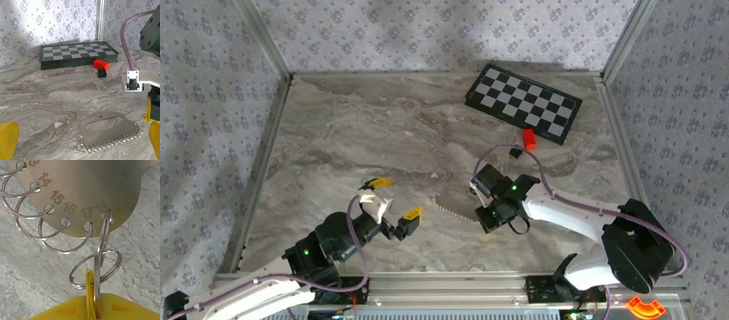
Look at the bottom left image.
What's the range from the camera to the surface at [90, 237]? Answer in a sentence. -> In this image, the depth of the surface at [90, 237] is roughly 119 mm.
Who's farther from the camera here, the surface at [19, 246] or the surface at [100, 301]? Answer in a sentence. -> Comparing how far the surface at [19, 246] and the surface at [100, 301] are from the camera, the farther is the surface at [19, 246].
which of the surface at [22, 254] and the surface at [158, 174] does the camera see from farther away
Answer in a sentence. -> Between the surface at [22, 254] and the surface at [158, 174], the one lying at greater depth is the surface at [22, 254].
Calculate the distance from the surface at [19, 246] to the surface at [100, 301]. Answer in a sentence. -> As the crow flies, the surface at [19, 246] to the surface at [100, 301] is 55 mm.
